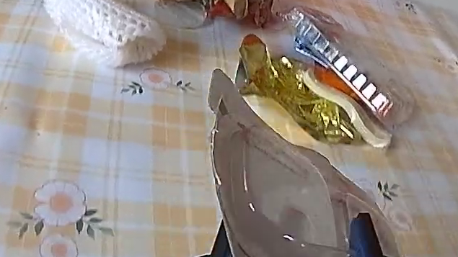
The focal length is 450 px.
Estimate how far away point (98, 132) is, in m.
0.337
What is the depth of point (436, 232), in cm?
40.9
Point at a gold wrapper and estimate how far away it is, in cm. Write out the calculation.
Position in the image: (275, 78)
Edge pixels: (240, 59), (356, 132)
Span in pixels = √((356 − 240)² + (132 − 59)²) = 137 px
Physical span ≈ 14.1 cm
Distance = focal length × physical span ÷ span in pixels = 450 × 14.1 ÷ 137 = 46.3 cm
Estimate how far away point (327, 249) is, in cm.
13.4
